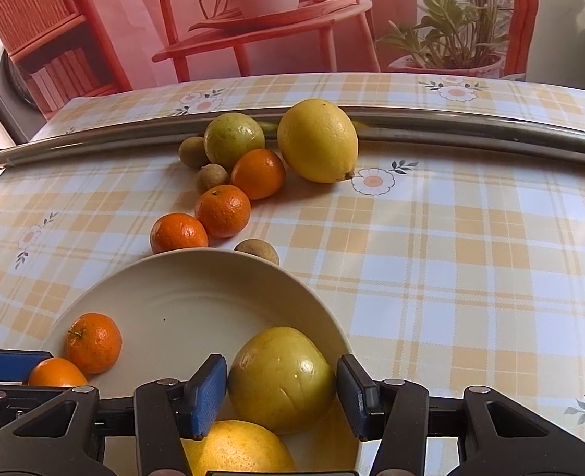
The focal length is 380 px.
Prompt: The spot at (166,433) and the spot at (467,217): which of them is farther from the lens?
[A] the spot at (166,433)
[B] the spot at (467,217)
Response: B

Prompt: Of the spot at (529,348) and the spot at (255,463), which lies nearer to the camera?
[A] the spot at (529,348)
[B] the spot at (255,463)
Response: B

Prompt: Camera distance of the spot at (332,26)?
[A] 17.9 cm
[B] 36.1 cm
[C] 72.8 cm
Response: C

